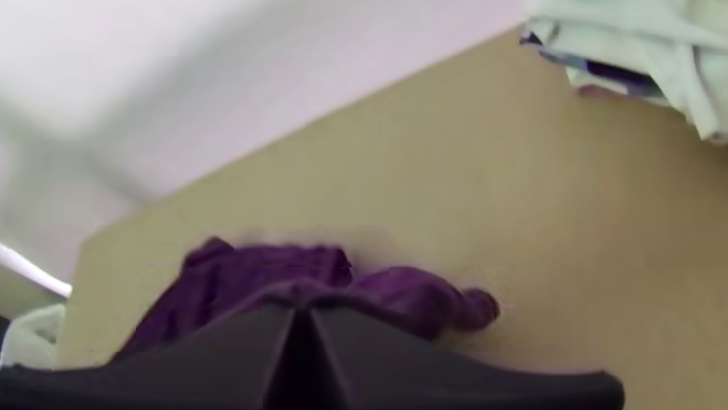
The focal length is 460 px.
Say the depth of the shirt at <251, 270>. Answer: 432 millimetres
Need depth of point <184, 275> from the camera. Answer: 479 millimetres
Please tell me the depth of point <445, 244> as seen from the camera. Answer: 385 millimetres
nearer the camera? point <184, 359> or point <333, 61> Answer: point <184, 359>
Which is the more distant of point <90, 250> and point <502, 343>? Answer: point <90, 250>
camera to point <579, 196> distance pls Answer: 337 millimetres
